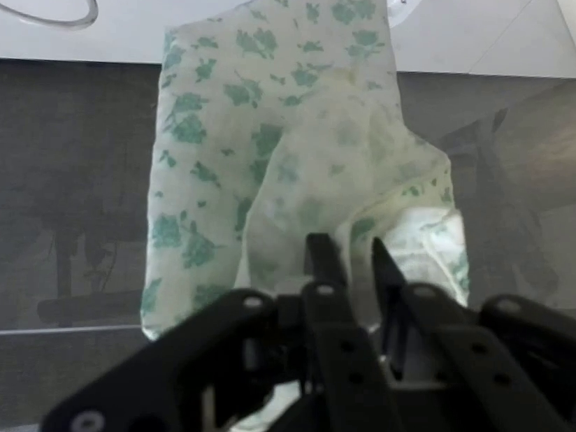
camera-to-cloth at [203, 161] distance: 193 mm
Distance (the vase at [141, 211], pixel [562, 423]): can't see any vase
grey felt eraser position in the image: can't see any grey felt eraser
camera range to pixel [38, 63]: 611 mm
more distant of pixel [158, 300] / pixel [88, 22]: pixel [88, 22]
